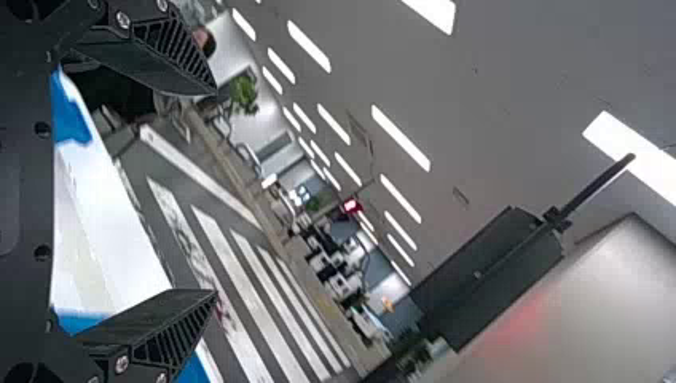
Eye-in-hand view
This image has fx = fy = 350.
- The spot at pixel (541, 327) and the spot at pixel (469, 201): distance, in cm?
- approx. 242.0 cm
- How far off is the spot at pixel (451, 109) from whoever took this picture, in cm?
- approx. 340.2 cm
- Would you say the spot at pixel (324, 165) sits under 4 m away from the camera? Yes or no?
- no
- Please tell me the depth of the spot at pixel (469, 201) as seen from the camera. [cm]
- approx. 435.9 cm
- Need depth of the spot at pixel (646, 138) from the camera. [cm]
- approx. 192.0 cm
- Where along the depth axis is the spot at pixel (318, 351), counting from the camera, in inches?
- approx. 175.5 in
